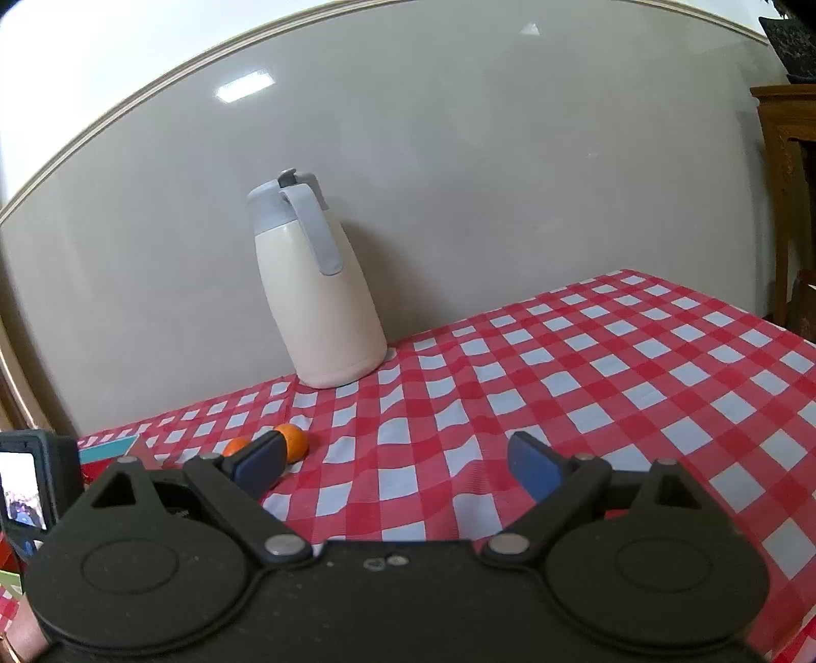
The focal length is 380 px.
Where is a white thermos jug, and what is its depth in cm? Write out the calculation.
Location: (315, 286)
Endpoints: (266, 297), (357, 261)
Span in the image = √((357 - 266)² + (297 - 261)²) = 98 px
True span ≈ 12.0 cm
Depth = focal length · true span / span in the image = 380 · 12.0 / 98 = 46.5 cm
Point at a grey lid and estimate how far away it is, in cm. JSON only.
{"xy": [270, 210], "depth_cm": 40.4}
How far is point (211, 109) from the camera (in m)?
0.459
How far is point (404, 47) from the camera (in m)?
0.448
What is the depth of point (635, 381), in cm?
29.3
